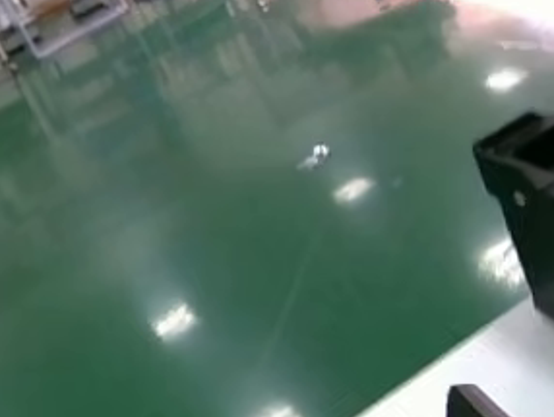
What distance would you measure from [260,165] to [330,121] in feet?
1.08

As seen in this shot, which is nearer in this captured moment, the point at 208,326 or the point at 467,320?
the point at 467,320

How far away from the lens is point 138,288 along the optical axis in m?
2.54

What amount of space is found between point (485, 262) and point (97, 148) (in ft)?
7.55

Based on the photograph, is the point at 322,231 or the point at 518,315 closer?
the point at 518,315

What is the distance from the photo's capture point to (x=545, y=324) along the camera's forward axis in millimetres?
652

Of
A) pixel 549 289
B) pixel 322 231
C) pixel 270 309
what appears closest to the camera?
pixel 549 289

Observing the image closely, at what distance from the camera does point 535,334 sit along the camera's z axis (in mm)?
647

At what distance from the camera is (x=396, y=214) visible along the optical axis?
2323 mm

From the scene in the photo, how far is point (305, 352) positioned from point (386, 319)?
8.59 inches

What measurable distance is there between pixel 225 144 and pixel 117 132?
86.7 centimetres

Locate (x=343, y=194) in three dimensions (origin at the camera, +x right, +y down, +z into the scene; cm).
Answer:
(21.1, -5.0, 252.8)

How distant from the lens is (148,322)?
2.35 m

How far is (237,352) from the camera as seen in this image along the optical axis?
208.7 centimetres

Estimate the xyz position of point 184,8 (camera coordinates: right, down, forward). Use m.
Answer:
(-0.671, -1.457, 5.416)

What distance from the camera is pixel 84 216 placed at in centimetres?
316.2

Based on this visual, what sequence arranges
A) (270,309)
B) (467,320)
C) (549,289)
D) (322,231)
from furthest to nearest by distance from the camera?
(322,231) → (270,309) → (467,320) → (549,289)

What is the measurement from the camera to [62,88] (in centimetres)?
493.3

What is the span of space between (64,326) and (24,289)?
1.371 ft

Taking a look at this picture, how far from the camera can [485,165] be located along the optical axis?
592 millimetres

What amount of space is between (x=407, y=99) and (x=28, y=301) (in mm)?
1581

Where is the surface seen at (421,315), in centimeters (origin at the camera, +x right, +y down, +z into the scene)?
(34.1, 24.9, 193.3)

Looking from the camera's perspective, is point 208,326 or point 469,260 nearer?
point 469,260
